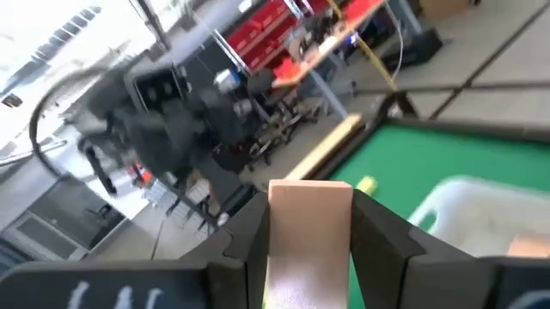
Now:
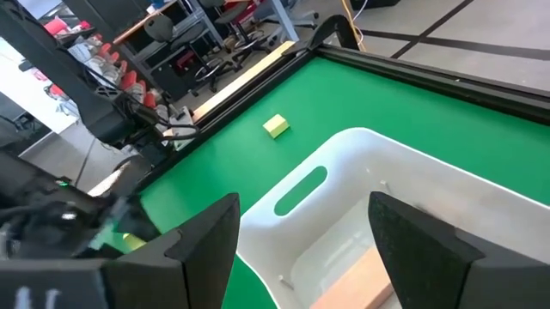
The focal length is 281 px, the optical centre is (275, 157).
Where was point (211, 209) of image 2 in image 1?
on the gripper
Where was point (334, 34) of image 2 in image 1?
[396, 105]
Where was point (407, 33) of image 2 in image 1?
[449, 86]
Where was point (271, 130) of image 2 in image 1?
[365, 190]
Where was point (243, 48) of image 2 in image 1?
[292, 122]
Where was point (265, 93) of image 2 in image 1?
[345, 160]
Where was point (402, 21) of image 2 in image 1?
[441, 75]
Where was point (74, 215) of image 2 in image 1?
hidden
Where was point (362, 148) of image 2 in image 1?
[463, 192]
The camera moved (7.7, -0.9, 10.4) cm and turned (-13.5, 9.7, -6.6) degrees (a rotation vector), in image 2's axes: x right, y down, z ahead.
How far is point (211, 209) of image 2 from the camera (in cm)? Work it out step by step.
Same point in image 1: it moves with the camera, so can't triangulate
Estimated depth ≈ 9.0 cm
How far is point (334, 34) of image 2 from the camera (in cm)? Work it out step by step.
Same point in image 1: (396, 105)
Lens distortion: small
With the camera's turn undone = (396, 105) rotated by (13.5, -9.7, 6.6) degrees = (358, 50)
Disparity in x = 358 - 334 = 24 px
Pixels from centre = 358 - 275 = 83 px
Depth = (focal length · move right - pixels from centre · move ahead) / disparity = (281 · 7.7 - 83 · 10.4) / 24 = (2163.7 - 863.2) / 24 = 1300.5 / 24 = 54.2 cm
